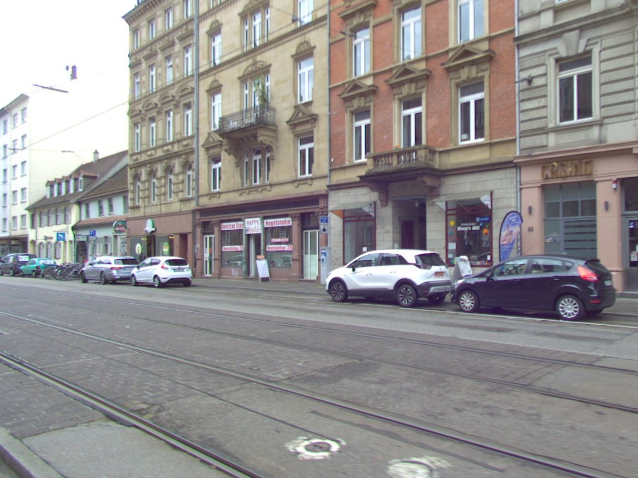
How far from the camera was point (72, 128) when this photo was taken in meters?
58.7

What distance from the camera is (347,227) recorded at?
22604mm

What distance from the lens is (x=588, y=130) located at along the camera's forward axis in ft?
47.4

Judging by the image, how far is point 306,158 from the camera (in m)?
24.1

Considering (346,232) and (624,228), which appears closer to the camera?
(624,228)

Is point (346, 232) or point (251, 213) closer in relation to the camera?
point (346, 232)

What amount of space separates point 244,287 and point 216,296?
160 inches

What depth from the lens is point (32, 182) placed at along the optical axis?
55829 millimetres

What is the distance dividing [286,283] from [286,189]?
4.49 metres

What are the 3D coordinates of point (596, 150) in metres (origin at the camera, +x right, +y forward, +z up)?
(8.27, 14.28, 2.58)

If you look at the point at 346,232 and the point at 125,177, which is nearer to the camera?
the point at 346,232

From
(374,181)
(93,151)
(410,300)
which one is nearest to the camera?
(410,300)

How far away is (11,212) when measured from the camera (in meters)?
59.9

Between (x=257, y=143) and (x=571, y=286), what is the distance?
758 inches

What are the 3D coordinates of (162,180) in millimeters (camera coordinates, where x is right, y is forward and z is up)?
(-10222, 34036, 3745)

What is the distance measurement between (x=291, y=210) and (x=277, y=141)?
3737 millimetres

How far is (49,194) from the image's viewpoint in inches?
2156

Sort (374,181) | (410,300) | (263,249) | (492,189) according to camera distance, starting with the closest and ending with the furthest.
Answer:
(410,300)
(492,189)
(374,181)
(263,249)

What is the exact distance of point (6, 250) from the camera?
2370 inches

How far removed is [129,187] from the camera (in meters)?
37.7

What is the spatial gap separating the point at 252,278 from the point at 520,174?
49.4 feet

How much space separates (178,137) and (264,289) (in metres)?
15.4

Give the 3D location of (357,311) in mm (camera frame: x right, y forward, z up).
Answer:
(945, 11969, -1699)
